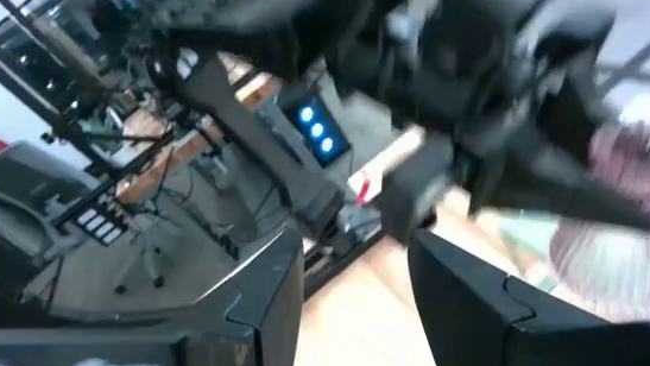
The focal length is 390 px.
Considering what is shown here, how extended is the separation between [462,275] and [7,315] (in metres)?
0.562

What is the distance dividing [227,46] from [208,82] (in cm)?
16.8

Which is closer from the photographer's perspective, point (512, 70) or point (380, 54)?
point (512, 70)

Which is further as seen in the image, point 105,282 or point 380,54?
point 105,282

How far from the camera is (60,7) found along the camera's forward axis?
3.455 metres

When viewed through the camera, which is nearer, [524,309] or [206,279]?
[524,309]

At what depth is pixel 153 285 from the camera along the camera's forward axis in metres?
2.342

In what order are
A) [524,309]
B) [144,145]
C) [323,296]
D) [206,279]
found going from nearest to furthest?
[524,309]
[323,296]
[144,145]
[206,279]

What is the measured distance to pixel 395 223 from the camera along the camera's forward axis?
19.2cm

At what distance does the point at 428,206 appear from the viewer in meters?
0.180

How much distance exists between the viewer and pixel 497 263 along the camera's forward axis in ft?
1.688

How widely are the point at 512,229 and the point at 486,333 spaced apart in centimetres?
35.5

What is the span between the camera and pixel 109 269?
2768mm

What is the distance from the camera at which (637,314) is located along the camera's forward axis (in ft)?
0.627

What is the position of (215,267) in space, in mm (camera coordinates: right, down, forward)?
(-602, 467, 2136)

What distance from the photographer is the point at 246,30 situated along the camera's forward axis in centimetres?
29.6

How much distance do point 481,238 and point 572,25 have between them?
38.6 centimetres

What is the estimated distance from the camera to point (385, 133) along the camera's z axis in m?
2.362

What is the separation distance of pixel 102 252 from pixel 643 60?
141.96 inches

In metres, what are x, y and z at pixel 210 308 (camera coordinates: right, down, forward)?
(-0.019, 0.021, 0.064)

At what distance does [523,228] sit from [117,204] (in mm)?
1578

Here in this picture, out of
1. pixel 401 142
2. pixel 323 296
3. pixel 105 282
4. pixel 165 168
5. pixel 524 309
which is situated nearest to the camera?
pixel 524 309

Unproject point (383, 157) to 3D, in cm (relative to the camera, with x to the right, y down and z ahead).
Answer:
(12.0, -5.3, 79.6)
